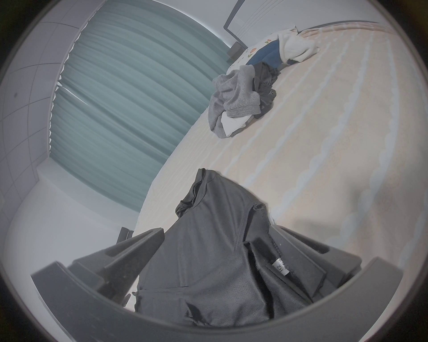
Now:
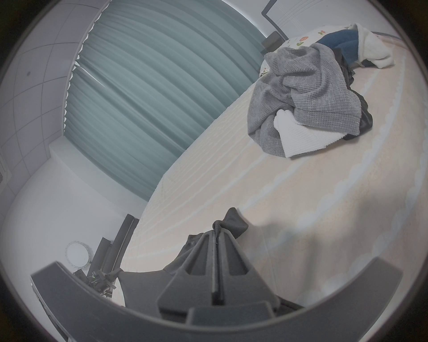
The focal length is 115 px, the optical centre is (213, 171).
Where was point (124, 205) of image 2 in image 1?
[117, 218]
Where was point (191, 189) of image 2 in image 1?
[178, 177]
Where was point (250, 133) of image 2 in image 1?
[212, 129]
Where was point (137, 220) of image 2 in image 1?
[131, 231]
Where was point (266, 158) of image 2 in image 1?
[220, 141]
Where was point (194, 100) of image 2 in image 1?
[172, 110]
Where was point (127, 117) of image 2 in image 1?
[112, 132]
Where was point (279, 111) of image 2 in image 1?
[223, 112]
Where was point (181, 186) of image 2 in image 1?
[170, 179]
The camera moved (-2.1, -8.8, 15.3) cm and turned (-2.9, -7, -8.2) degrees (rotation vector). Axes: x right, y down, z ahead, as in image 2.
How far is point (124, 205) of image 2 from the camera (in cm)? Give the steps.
In image 1: (117, 218)
Lens distortion: too large to triangulate
Estimated depth ≈ 185.9 cm
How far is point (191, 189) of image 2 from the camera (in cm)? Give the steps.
In image 1: (178, 177)
Lens distortion: small
With the camera's turn undone = (178, 177) rotated by (2.9, 7, 8.2) degrees = (193, 167)
Disparity in y = 167 - 189 = -22 px
Pixels from centre = 167 - 171 = -4 px
Depth = (focal length × move down - pixels from centre × move ahead) / disparity = (115 × (-8.8) - (-4) × 15.3) / (-22) = (-1012 - (-61.2)) / (-22) = -950.8 / (-22) = 43.2 cm
